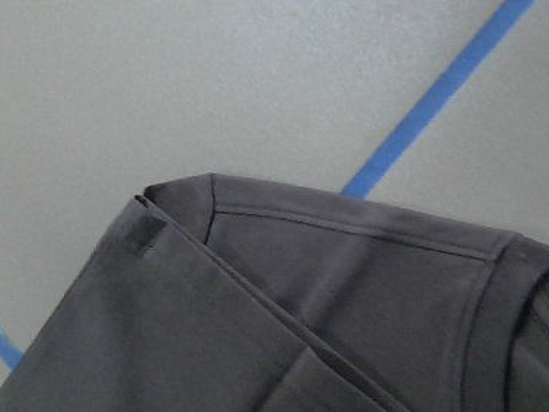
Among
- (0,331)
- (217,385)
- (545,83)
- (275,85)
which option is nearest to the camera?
(545,83)

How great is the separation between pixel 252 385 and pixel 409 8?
0.587 feet

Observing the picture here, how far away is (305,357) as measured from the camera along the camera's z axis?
282mm

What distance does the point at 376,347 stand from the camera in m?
0.273

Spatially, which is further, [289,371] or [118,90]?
[118,90]

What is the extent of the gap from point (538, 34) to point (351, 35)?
0.080 m

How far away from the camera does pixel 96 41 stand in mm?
354

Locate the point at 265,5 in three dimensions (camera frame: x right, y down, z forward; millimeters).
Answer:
(-4, -95, 324)

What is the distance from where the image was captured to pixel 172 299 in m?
0.310

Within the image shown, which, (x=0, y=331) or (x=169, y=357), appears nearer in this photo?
(x=169, y=357)

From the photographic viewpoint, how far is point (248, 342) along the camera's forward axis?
0.292m

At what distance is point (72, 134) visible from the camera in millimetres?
348

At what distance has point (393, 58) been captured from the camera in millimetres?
296

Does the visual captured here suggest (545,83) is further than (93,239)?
No

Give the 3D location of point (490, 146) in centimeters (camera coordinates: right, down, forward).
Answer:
(8.9, -2.5, 27.4)

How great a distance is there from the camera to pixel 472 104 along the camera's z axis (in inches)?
11.04

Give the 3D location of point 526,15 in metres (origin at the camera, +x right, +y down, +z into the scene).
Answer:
(0.105, -0.080, 0.280)

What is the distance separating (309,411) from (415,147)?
0.120 metres

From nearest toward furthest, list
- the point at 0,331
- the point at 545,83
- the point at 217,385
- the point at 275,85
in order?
the point at 545,83 < the point at 217,385 < the point at 275,85 < the point at 0,331

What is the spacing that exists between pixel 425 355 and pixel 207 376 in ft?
0.318

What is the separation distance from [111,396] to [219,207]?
100 millimetres

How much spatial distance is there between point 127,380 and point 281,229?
100mm

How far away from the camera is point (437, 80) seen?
0.288 m
